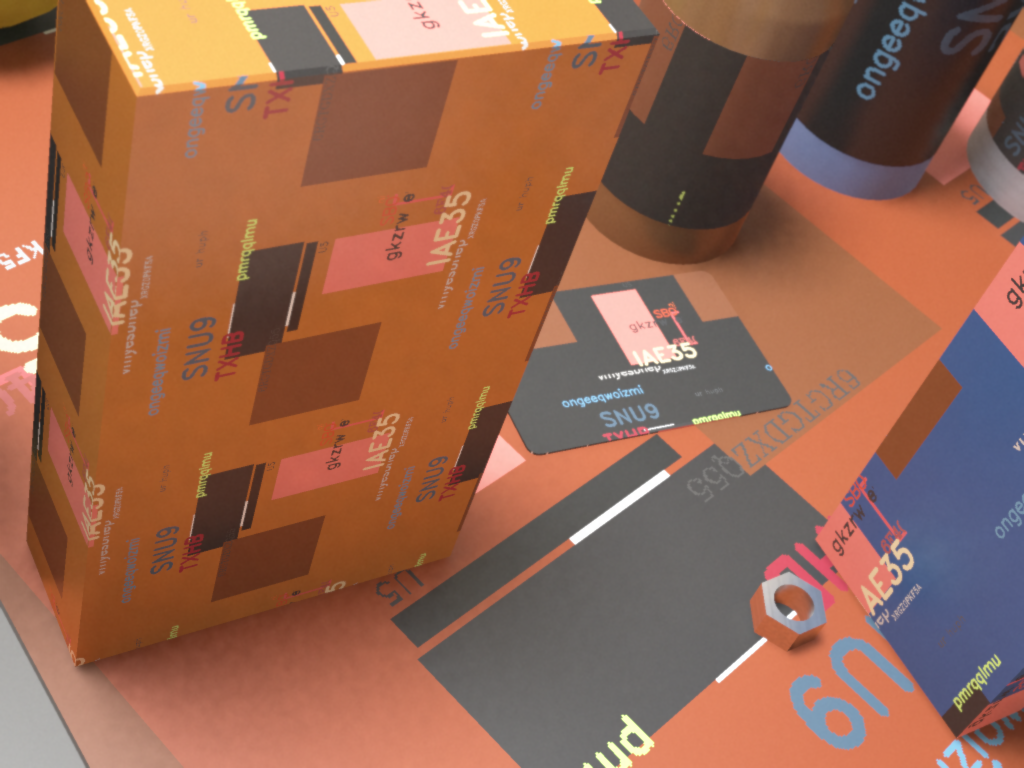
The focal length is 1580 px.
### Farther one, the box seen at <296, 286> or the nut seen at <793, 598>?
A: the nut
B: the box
A

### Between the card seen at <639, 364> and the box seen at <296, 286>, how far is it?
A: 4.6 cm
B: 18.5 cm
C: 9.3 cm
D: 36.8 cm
B

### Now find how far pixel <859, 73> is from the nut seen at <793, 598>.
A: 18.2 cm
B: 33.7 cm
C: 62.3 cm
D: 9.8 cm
A

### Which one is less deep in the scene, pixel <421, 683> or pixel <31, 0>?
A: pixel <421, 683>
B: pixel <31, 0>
A

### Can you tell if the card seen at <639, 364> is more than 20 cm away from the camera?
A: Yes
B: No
A

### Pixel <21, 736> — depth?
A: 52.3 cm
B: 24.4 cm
B

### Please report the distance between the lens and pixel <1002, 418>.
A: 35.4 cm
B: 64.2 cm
A

